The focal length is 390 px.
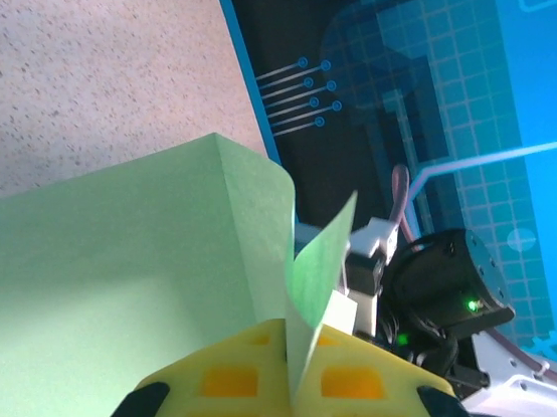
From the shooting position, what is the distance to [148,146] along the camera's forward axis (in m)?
0.424

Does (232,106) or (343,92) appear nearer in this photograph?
(232,106)

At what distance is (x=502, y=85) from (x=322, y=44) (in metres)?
0.306

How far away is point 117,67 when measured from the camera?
403 mm

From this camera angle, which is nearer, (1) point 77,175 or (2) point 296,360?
(2) point 296,360

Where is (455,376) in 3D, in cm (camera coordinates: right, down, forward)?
(14.0, 13.3, 30.7)

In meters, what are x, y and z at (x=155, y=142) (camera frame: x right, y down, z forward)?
(-0.137, -0.074, 0.435)

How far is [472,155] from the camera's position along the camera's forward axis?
0.651 m

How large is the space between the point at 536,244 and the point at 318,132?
0.426 metres

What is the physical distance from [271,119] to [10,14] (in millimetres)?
494

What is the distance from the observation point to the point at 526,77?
1.934ft

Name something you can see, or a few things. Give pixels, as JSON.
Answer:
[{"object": "paper plane", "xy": [117, 259]}]

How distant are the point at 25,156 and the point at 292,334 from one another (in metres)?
0.301

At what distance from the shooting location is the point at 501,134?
626mm

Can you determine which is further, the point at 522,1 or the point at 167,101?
the point at 522,1

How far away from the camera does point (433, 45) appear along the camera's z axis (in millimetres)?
626

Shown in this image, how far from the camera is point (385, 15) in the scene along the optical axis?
63.8cm

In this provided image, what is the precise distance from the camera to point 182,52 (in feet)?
1.701
